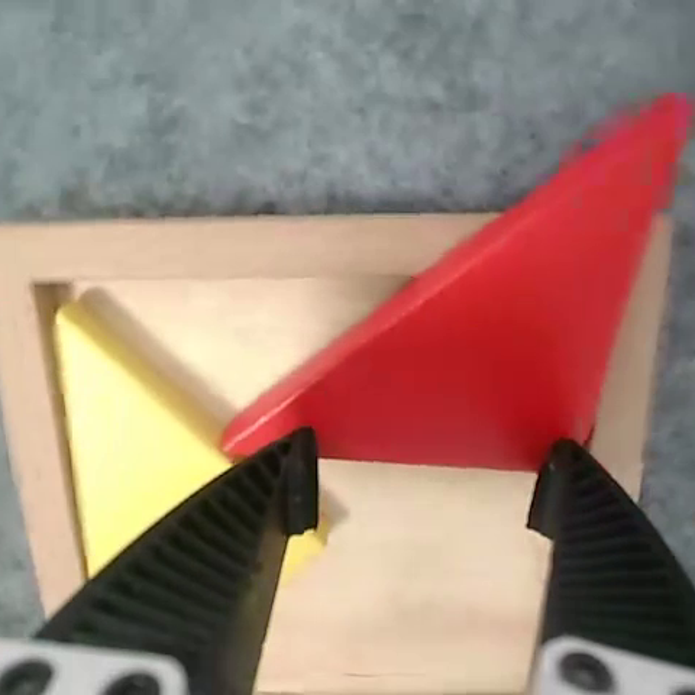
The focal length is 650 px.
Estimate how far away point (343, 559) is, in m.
0.143
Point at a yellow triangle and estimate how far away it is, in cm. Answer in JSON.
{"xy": [142, 445], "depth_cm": 13.1}
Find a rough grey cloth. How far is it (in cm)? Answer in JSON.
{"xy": [36, 109], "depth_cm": 12.0}
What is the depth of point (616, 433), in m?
0.129
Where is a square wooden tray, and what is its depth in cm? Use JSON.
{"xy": [419, 597], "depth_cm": 14.5}
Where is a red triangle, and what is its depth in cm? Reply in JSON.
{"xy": [481, 365], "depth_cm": 11.9}
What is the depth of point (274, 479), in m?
0.108
